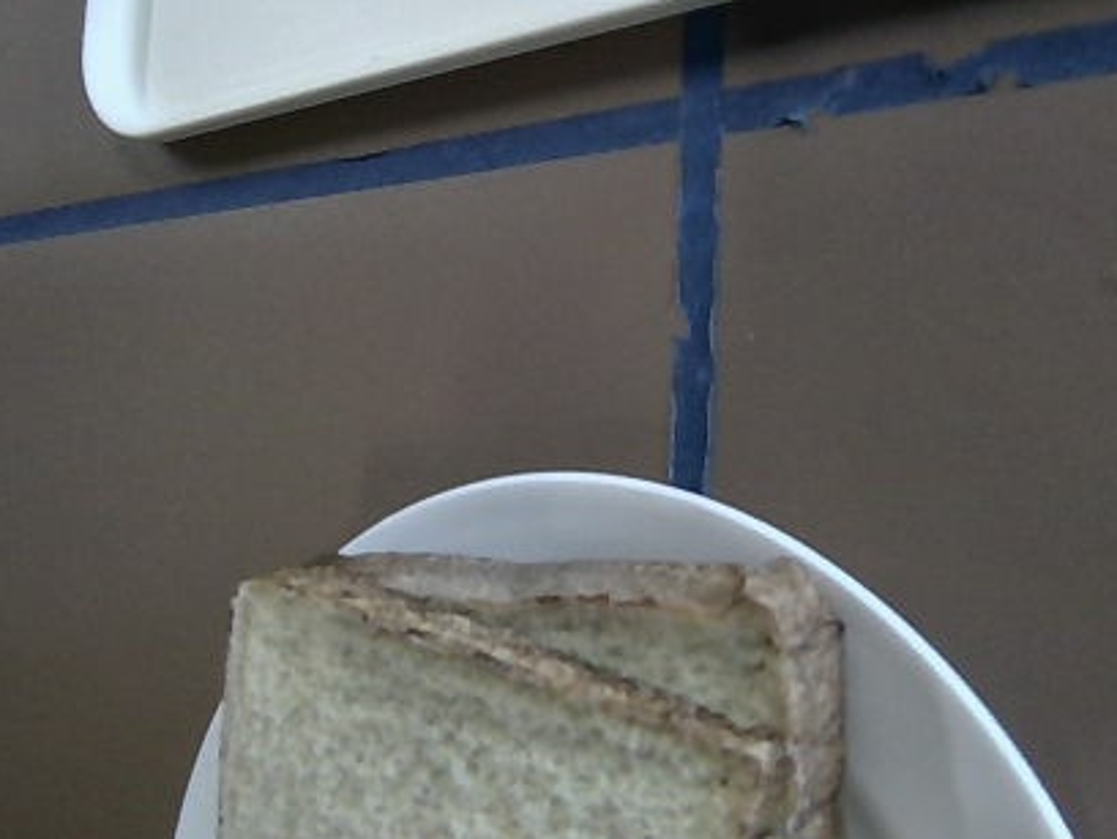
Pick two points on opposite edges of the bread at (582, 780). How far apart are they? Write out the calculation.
True size: about 11.2 cm
Edges: (222, 780), (837, 780)
Size in the image = 837 - 222 = 615 px
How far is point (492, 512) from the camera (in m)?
0.246
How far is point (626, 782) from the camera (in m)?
0.184
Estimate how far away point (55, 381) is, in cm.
38.7
